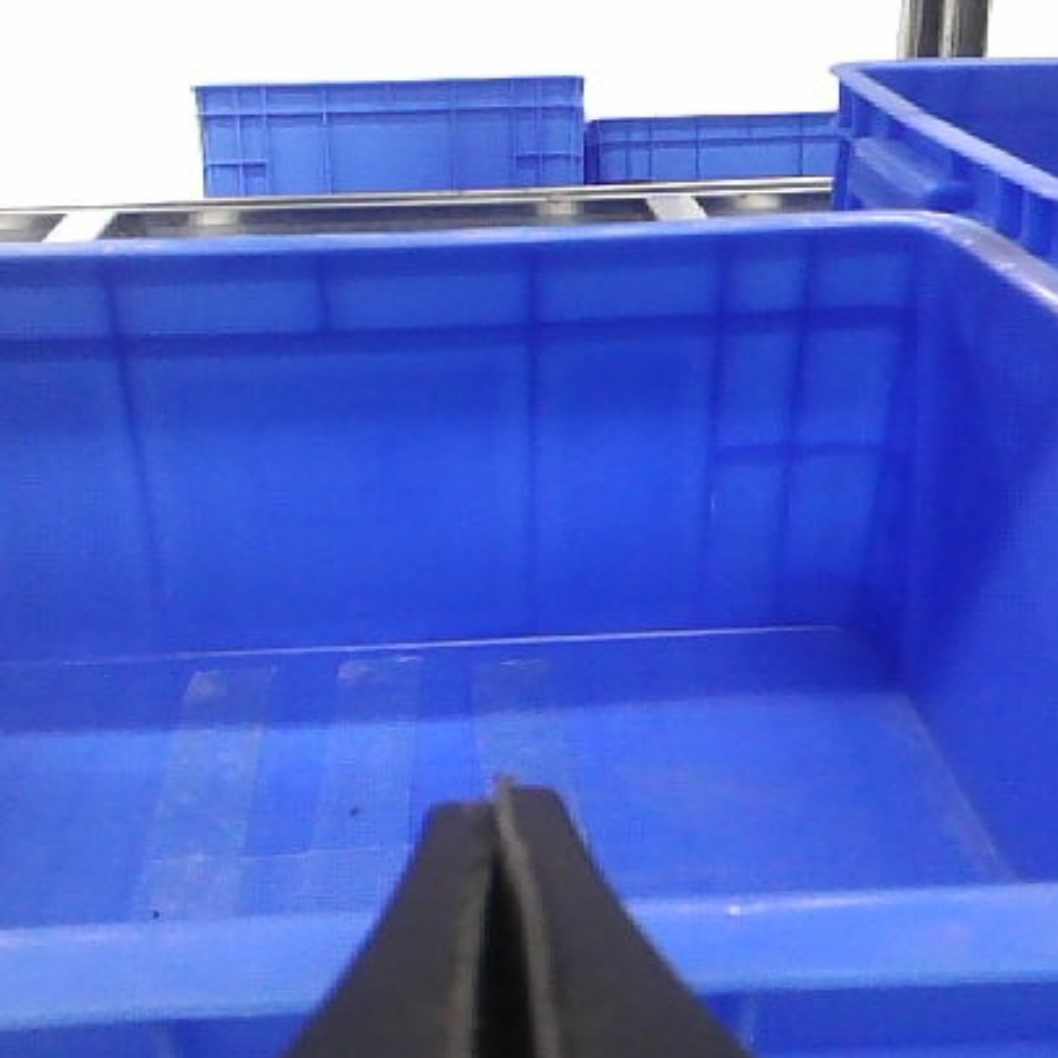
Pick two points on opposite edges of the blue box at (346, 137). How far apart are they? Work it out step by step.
Physical span ≈ 35.1 cm
Endpoints: (203, 142), (583, 130)
Apparent span = sqrt((583 - 203)^2 + (142 - 130)^2) = 380 px
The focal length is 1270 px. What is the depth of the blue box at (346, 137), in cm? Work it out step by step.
Depth = focal length * physical span / apparent span = 1270 * 35.1 / 380 = 117.3 cm
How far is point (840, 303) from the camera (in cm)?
41.2
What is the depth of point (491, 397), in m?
0.421
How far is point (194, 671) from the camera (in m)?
0.455
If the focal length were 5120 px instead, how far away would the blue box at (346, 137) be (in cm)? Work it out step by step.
Depth = focal length * physical span / apparent span = 5120 * 35.1 / 380 = 472.9 cm
